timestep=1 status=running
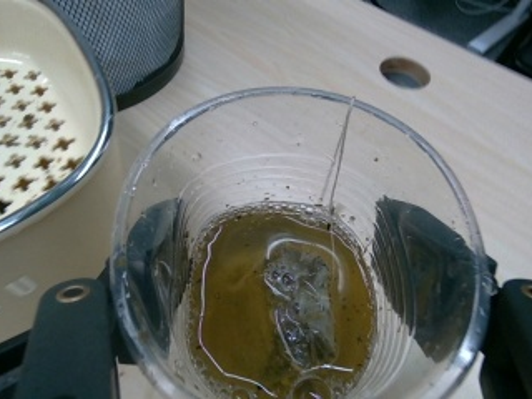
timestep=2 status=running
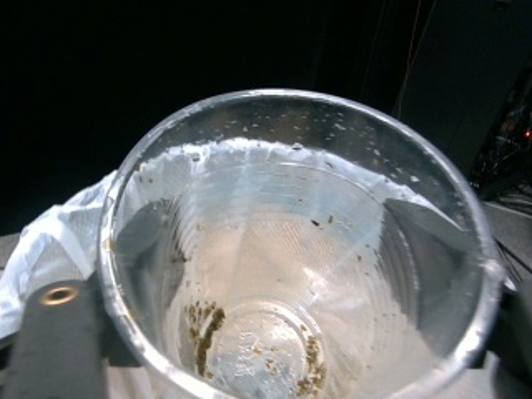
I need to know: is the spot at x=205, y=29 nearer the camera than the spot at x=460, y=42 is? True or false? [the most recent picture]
true
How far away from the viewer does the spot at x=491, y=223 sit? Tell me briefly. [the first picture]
26.9 cm, roughly.
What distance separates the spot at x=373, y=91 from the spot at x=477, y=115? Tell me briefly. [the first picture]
9.5 cm or so.
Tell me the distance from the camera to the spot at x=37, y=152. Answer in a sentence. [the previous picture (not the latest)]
It's 14.0 cm away.
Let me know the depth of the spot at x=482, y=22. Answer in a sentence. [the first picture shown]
It's about 162.5 cm away.
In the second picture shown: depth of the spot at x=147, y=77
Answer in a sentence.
I'd say 97.9 cm.
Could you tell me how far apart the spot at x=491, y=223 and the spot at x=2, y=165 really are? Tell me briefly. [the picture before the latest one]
Around 29.9 cm.
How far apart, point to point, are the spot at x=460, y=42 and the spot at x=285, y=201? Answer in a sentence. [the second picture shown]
I get 142.2 cm.
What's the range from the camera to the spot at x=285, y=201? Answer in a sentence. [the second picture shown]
It's roughly 14.9 cm from the lens.
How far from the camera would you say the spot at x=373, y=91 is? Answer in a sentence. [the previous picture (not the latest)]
I'd say 33.9 cm.
